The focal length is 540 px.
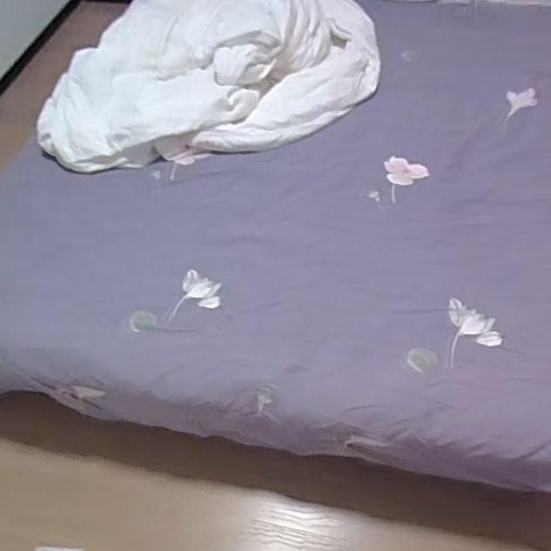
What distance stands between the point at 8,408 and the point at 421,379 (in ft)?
3.638

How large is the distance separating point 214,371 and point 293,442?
0.218m

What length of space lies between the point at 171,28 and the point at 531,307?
4.340 ft

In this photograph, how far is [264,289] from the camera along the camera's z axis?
1.210 m

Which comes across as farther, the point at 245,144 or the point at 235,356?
the point at 245,144

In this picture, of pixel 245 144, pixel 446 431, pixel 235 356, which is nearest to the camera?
pixel 446 431

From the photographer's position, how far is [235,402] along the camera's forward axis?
3.414ft

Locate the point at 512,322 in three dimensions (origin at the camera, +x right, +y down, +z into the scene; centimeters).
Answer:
(48.1, 9.6, 110.9)

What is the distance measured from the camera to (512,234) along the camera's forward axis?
1304 millimetres

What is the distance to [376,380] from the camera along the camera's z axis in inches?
40.71

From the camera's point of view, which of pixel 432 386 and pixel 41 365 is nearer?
pixel 432 386

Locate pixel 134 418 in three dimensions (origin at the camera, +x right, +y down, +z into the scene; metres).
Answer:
(-0.316, 0.320, 1.197)

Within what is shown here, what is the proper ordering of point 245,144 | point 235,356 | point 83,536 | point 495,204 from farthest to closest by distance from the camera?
point 245,144 → point 495,204 → point 83,536 → point 235,356

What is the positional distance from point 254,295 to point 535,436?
613 millimetres

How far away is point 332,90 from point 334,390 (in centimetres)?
99.7

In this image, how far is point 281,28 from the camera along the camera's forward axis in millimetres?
1642

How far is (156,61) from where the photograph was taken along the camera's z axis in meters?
1.674

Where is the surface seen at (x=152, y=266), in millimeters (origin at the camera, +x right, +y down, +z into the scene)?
(-289, -20, 1276)

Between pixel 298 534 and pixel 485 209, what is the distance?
35.31 inches

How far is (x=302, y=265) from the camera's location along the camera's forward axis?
1.251 meters

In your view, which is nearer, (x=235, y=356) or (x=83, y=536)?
(x=235, y=356)

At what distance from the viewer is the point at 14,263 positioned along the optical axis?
1.289 m

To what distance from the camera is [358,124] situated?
163.0 centimetres
